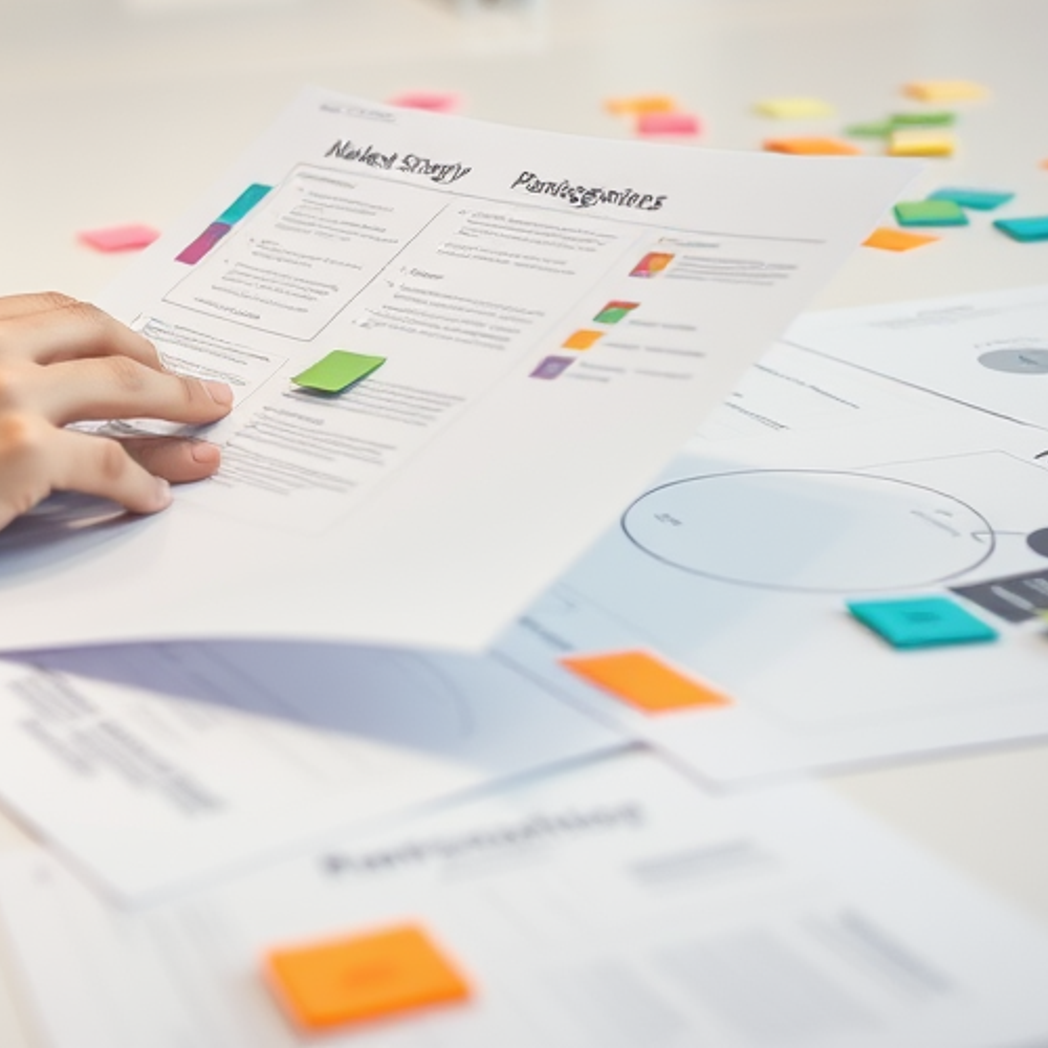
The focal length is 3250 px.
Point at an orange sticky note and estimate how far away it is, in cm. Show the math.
Pixel: (365, 977)
Edge pixels: (275, 984), (460, 971)
Size in the image = sqrt((460 - 275)^2 + (984 - 971)^2) = 185 px
Physical size: about 4.7 cm
Depth = focal length * physical size / size in the image = 3250 * 4.7 / 185 = 82.6 cm
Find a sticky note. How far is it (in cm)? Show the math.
Pixel: (644, 682)
Edge pixels: (564, 661), (728, 703)
Size in the image = sqrt((728 - 564)^2 + (703 - 661)^2) = 169 px
Physical size: about 5.0 cm
Depth = focal length * physical size / size in the image = 3250 * 5.0 / 169 = 96.2 cm
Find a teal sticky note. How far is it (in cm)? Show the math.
Pixel: (921, 621)
Edge pixels: (847, 608), (996, 631)
Size in the image = sqrt((996 - 847)^2 + (631 - 608)^2) = 151 px
Physical size: about 4.5 cm
Depth = focal length * physical size / size in the image = 3250 * 4.5 / 151 = 96.9 cm
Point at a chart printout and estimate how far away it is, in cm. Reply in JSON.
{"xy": [449, 409], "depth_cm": 105.5}
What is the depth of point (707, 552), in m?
1.047
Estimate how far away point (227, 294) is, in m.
1.179
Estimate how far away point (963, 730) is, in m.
0.924
